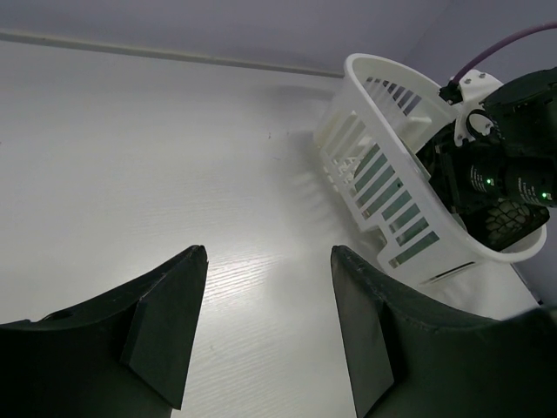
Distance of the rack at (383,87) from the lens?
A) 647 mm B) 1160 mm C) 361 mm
A) 647 mm
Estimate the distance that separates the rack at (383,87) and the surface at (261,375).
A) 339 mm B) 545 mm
B) 545 mm
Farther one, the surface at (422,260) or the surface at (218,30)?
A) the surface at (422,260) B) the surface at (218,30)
B) the surface at (218,30)
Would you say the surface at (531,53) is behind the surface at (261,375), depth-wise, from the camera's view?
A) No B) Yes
B) Yes
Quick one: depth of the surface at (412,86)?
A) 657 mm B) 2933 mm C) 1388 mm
A) 657 mm
